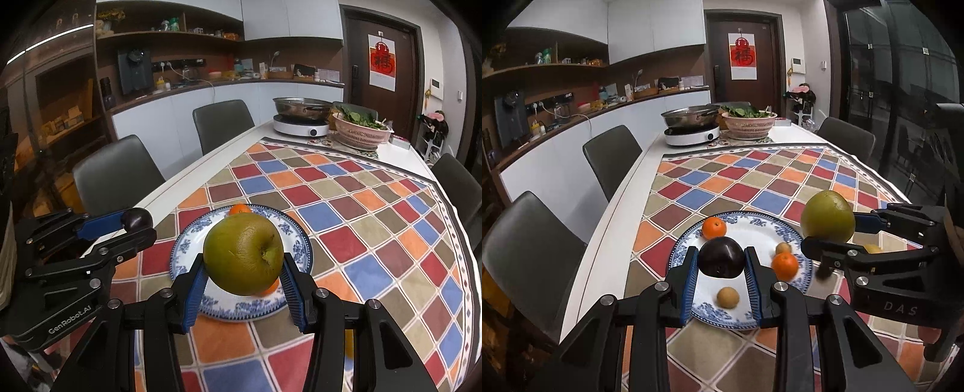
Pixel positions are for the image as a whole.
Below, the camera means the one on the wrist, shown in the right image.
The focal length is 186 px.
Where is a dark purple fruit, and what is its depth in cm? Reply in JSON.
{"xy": [721, 261], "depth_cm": 10.6}
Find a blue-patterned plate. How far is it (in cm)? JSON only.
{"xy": [786, 234], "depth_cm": 30.0}
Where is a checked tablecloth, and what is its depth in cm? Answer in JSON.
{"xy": [753, 181], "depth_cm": 47.2}
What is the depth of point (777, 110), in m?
2.152
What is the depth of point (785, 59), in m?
1.652
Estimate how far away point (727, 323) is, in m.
0.189
